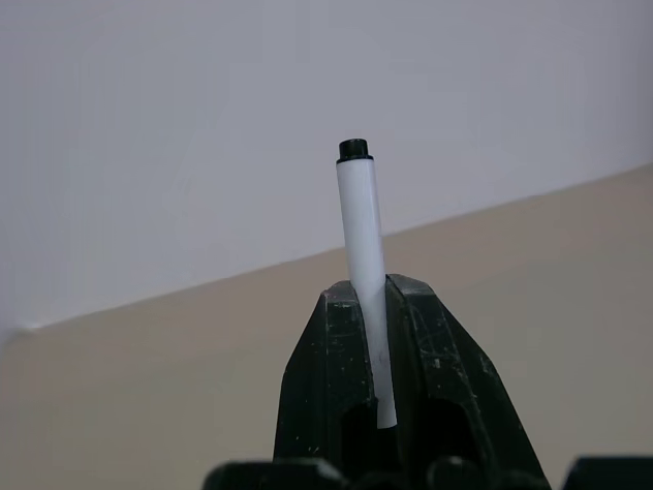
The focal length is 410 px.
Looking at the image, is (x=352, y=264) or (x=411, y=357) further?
(x=352, y=264)

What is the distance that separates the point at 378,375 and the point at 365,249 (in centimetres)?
2.8

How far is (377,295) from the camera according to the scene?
92 mm

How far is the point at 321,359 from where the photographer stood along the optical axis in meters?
0.067

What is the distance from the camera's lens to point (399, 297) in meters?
0.081

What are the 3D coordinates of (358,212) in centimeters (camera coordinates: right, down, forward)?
(0.7, -0.7, 9.4)

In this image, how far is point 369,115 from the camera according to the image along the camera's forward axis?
0.549 metres

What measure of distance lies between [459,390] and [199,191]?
52.9 centimetres

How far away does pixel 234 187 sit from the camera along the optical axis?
0.553m

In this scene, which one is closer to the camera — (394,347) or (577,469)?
(577,469)

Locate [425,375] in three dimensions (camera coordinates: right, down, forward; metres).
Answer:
(0.015, 0.020, 0.063)

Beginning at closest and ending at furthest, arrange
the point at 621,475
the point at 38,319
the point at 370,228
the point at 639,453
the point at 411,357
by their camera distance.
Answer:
the point at 621,475 < the point at 411,357 < the point at 370,228 < the point at 639,453 < the point at 38,319

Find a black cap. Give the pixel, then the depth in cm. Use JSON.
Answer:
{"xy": [353, 150], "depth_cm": 9.6}

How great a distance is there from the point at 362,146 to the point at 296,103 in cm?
46.2

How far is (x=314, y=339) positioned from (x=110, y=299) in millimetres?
601

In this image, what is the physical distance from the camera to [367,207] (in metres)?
0.094

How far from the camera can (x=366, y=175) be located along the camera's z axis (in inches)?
3.72

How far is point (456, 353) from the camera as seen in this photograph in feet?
0.220
